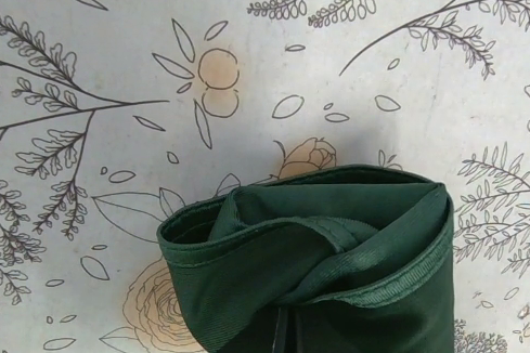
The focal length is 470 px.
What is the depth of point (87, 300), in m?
0.135
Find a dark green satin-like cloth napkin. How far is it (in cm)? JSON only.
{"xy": [324, 243], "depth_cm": 11.4}
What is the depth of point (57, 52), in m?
0.106
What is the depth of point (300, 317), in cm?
11.1
